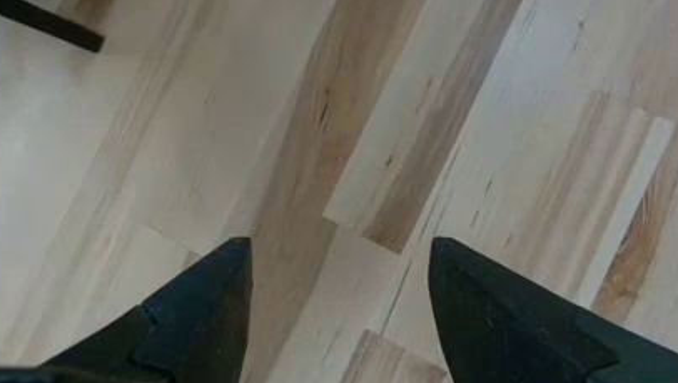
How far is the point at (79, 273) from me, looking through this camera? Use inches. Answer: roughly 11.5 in
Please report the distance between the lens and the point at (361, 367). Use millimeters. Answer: roughly 270 mm
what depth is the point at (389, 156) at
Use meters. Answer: roughly 0.276 m
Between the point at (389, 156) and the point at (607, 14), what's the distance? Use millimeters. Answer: roughly 126 mm
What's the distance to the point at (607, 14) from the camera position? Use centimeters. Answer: roughly 26.9 cm
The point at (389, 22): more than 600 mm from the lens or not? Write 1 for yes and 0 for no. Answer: 0
